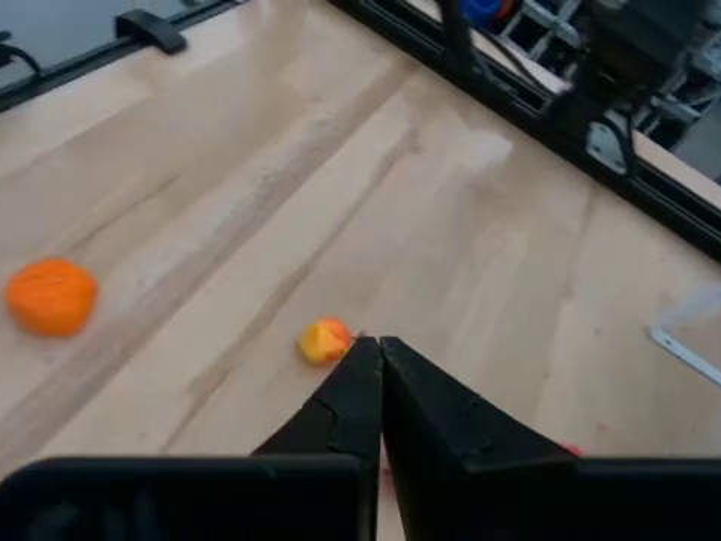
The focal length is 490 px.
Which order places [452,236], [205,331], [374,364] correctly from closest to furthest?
1. [374,364]
2. [205,331]
3. [452,236]

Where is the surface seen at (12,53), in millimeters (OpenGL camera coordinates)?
(-238, 148, -315)

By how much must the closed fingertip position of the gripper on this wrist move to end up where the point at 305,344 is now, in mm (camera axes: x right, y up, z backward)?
(-37, -26, -184)

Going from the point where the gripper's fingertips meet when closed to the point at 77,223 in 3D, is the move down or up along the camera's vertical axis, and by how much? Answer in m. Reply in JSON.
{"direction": "up", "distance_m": 0.049}

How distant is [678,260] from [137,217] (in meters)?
0.544

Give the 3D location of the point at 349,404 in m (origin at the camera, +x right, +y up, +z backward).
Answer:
(-0.002, -0.020, -0.072)

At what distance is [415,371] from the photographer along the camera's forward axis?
0.282 feet

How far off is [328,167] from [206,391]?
0.219 meters

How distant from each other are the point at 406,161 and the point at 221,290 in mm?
230

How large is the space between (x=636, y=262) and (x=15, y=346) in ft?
1.757

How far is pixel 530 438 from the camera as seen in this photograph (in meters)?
0.064

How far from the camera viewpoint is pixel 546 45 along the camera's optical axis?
205.9 centimetres

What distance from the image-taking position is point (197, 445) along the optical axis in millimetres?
248

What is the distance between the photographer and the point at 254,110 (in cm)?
41.4

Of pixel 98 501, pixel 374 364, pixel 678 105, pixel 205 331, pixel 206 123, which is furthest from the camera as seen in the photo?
pixel 678 105

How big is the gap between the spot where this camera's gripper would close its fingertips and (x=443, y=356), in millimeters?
245

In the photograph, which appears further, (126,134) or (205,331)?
(126,134)

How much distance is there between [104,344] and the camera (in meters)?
0.257

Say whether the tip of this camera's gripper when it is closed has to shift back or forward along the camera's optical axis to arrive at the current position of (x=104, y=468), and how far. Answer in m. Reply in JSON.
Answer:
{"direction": "back", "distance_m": 0.076}

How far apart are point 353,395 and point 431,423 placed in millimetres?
13

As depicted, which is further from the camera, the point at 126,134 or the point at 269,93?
the point at 269,93

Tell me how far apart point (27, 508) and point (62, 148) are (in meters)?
0.349

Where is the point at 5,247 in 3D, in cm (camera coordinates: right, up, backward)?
(-20.4, 1.3, -26.4)

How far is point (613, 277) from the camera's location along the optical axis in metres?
0.480

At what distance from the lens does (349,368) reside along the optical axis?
0.282 feet

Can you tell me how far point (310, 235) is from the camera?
360 mm
